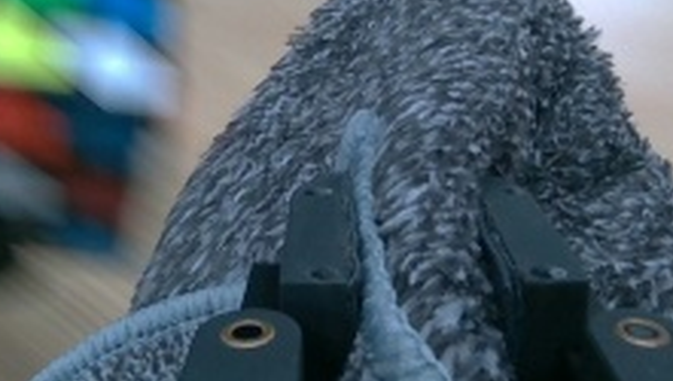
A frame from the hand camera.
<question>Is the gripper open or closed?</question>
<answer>Partly open, around some fabric</answer>
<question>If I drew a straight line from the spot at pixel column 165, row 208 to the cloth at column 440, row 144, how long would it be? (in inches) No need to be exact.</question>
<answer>9</answer>
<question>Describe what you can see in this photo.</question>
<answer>Two dark gripper jaws are at the bottom of the view, with a fluffy, mottled grey cloth bunched up between and beyond them. The cloth has a light blue-grey stitched edge that runs up between the jaws. Behind it is a blurry light brown surface, with a blurred patch of bright and dark colours at the upper left.</answer>
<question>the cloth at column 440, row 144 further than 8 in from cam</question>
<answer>No.</answer>
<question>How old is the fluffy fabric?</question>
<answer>I can't tell its age from the photo.</answer>
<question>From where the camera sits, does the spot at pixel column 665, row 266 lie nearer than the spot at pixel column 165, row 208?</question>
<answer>Yes.</answer>
